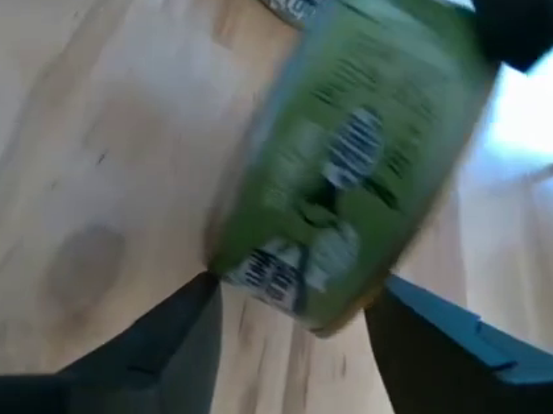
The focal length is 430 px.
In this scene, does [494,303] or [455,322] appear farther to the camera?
[494,303]

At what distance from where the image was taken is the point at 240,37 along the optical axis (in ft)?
0.632

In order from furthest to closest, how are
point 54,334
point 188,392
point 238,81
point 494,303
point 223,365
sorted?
1. point 494,303
2. point 238,81
3. point 223,365
4. point 54,334
5. point 188,392

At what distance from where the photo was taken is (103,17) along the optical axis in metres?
0.155

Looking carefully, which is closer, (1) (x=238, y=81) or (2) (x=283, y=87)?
(2) (x=283, y=87)

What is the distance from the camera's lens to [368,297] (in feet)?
0.281

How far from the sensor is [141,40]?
0.160 m

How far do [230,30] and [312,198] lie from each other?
0.137 m

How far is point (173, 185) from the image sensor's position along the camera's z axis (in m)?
0.140

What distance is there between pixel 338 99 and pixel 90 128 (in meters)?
0.089

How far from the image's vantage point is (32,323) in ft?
0.334

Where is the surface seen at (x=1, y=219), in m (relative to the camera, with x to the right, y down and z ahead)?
(-0.071, 0.003, 0.108)

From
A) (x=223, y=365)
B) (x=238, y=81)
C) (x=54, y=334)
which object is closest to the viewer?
(x=54, y=334)

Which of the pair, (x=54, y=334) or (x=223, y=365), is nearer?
(x=54, y=334)

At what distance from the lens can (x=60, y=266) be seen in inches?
4.36

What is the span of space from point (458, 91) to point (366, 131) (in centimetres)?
1.7

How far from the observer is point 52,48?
0.450 feet

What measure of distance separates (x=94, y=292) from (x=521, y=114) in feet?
1.118

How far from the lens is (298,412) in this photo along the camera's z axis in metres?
0.131

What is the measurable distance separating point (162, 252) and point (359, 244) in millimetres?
69

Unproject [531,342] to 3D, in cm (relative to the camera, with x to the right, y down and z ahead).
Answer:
(12.5, 6.7, 21.3)

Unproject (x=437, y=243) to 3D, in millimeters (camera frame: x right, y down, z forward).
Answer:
(76, 17, 206)
